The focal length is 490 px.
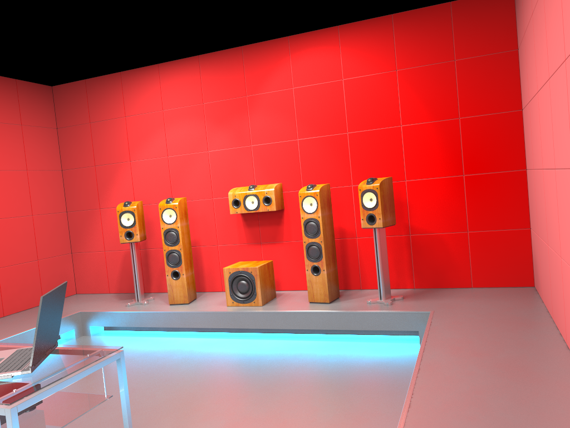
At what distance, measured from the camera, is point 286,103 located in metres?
4.85

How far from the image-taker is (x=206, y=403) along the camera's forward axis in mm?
3077

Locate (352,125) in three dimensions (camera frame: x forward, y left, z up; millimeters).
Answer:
(4642, -631, 830)

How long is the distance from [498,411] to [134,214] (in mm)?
3829

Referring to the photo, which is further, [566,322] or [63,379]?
[566,322]

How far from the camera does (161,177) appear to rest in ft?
17.8

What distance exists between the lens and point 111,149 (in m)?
5.63

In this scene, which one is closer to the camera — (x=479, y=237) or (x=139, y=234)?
(x=479, y=237)

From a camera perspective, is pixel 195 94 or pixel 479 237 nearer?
pixel 479 237

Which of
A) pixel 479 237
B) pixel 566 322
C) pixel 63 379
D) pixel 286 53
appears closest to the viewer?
pixel 63 379

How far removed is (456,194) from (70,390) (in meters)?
3.46

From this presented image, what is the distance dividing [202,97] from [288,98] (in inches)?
37.7

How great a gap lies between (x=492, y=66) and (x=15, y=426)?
4163 millimetres

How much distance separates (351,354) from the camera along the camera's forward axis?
370cm

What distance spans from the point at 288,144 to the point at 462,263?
198cm

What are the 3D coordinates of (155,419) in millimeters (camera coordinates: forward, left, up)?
(2918, 765, -1216)

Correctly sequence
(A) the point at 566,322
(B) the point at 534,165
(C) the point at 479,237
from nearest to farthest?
(A) the point at 566,322 → (B) the point at 534,165 → (C) the point at 479,237

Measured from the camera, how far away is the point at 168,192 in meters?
5.41

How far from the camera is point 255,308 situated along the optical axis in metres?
4.39

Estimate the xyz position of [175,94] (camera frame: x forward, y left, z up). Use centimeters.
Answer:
(528, 118, 128)

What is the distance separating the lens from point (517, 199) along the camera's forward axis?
420cm

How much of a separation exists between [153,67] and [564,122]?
166 inches

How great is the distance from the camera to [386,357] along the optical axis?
358 cm
